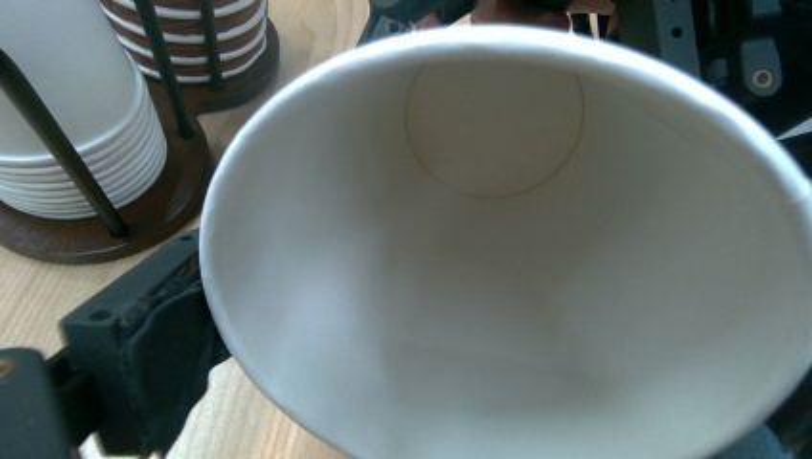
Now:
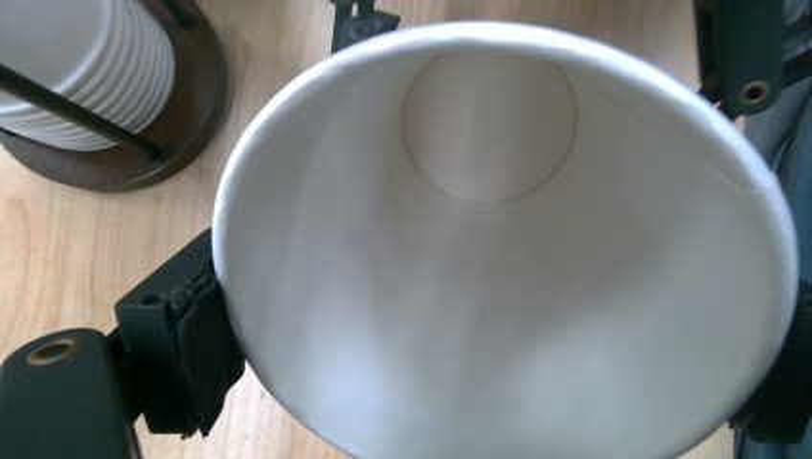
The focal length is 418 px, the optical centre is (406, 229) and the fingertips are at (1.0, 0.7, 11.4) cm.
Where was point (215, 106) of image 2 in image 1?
[192, 200]
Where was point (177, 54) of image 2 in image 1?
[169, 155]
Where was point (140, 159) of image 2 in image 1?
[103, 234]
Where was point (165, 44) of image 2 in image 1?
[163, 144]
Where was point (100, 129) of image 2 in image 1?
[92, 194]
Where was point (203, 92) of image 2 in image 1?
[184, 188]
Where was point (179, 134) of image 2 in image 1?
[149, 219]
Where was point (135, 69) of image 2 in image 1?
[136, 154]
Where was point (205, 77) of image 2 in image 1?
[190, 177]
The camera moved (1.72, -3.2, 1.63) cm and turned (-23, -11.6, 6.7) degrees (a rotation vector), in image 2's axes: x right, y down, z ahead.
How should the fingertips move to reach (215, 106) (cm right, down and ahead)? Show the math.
Match in image 1: (192, 200)
Lens distortion: small
Without the rotation = (192, 200) rotated by (23, 11.6, -6.7) degrees = (263, 49)
Disparity in y = 49 − 106 = -57 px
Pixels from centre = 49 − 229 = -180 px
Depth = (focal length × move down − pixels from centre × move ahead) ÷ disparity = (418 × (-3.2) − (-180) × 1.63) ÷ (-57) = (-1337.6 − (-293.4)) ÷ (-57) = -1044.2 ÷ (-57) = 18.3 cm
Right of the camera = (x − centre x) × depth ÷ focal length = (215 − 406) × 18.3 ÷ 418 = -8.4 cm
Down from the camera = (y − centre y) × depth ÷ focal length = (106 − 229) × 18.3 ÷ 418 = -5.4 cm
Offset = (right, down, depth) − fingertips = (-8.4, -5.4, 18.3) − (1.0, 0.7, 11.4) = (-9.4, -6.1, 6.9) cm
Between the fingers? no
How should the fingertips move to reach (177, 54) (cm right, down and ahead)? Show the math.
Match in image 1: (169, 155)
Lens distortion: small
Without the rotation = (169, 155) rotated by (23, 11.6, -6.7) degrees = (229, 2)
Disparity in x = 229 − 177 = 52 px
Pixels from centre = 229 − 406 = -177 px
Depth = (focal length × move right − pixels from centre × move ahead) ÷ disparity = (418 × 1.72 − (-177) × 1.63) ÷ 52 = (718.96 − (-288.51)) ÷ 52 = 1007.47 ÷ 52 = 19.4 cm
Right of the camera ≈ -10.8 cm
Down from the camera ≈ -8.2 cm
Offset = (right, down, depth) − fingertips = (-10.8, -8.2, 19.4) − (1.0, 0.7, 11.4) = (-11.8, -8.9, 8.0) cm
Between the fingers? no
